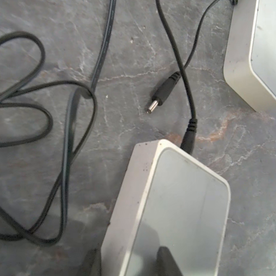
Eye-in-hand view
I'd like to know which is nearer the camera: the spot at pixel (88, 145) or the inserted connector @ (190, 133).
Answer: The spot at pixel (88, 145) is in front.
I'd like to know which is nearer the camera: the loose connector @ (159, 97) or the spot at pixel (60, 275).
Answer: The spot at pixel (60, 275) is in front.
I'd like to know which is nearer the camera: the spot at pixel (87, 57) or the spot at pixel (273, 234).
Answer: The spot at pixel (87, 57) is in front.
